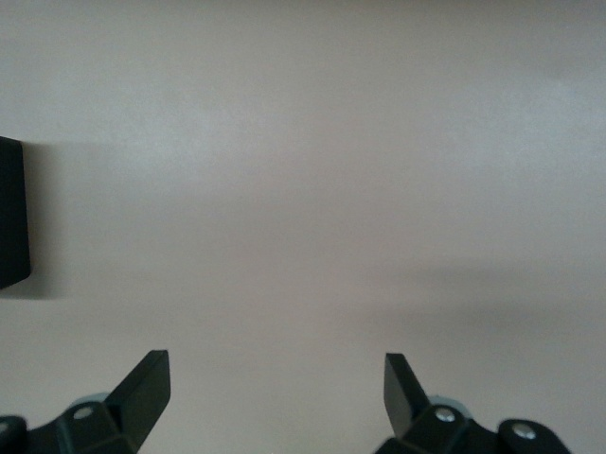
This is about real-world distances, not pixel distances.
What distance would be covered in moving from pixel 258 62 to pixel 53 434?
54.0 cm

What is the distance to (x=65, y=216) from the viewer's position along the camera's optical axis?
22.99 inches

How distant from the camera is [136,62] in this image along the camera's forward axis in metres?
0.552

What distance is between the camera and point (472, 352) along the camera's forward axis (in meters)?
0.595

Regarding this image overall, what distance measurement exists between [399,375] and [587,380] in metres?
0.666

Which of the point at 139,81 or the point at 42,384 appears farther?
the point at 42,384

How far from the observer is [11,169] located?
545 mm

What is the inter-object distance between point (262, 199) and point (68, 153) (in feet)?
1.032

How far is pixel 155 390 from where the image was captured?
5.41 inches

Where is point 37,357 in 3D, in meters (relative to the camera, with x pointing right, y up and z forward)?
(-0.455, -0.218, 0.615)

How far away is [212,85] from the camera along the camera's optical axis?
0.553 m

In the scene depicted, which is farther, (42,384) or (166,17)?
(42,384)

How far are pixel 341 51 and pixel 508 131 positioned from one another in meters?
0.281

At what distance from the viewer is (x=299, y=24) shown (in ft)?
1.768

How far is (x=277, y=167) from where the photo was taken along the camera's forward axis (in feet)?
1.857

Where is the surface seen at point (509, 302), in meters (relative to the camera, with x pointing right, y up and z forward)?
(0.328, -0.118, 0.583)

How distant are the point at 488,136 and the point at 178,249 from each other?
1.678 ft

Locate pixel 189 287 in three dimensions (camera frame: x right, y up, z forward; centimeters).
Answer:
(-18.7, -9.5, 59.4)

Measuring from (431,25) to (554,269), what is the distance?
422 millimetres

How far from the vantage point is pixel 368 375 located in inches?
23.79

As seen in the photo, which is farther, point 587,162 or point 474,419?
point 474,419
